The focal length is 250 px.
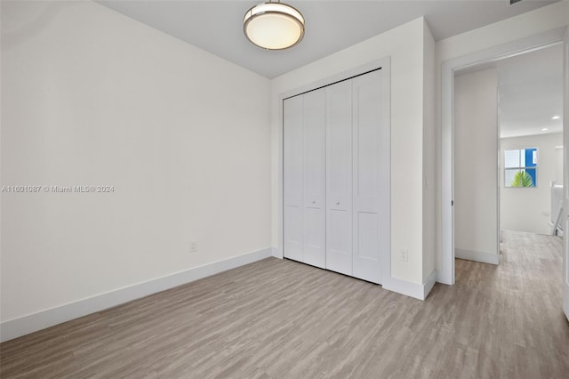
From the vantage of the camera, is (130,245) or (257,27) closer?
(257,27)

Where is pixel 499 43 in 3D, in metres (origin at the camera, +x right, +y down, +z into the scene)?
(2.16, -1.47, 2.49)

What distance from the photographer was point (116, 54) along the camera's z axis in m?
2.38

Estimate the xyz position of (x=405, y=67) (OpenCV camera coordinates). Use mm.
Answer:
(1247, -1256, 2547)

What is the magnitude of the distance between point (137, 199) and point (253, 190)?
5.19 feet

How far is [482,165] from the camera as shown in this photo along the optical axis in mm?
3588

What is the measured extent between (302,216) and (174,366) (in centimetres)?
236

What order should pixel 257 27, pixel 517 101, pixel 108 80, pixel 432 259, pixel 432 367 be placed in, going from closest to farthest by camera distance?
pixel 432 367 → pixel 257 27 → pixel 108 80 → pixel 432 259 → pixel 517 101

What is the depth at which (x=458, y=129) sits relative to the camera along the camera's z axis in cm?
378

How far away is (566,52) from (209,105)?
3478mm

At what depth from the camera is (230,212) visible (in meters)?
3.40

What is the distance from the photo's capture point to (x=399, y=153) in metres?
2.61

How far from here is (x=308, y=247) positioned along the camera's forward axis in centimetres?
354

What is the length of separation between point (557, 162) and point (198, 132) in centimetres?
1019

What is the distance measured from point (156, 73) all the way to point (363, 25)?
7.37 ft

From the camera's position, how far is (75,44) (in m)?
2.16

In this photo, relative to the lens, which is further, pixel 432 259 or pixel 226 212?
pixel 226 212

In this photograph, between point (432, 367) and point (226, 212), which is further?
point (226, 212)

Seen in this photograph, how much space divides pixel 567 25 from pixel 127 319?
14.8 feet

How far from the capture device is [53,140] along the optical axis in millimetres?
2062

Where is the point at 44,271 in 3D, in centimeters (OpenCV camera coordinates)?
(-195, 67, 202)

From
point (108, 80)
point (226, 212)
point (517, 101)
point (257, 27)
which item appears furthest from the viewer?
point (517, 101)

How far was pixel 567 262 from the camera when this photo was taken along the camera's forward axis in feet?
6.70
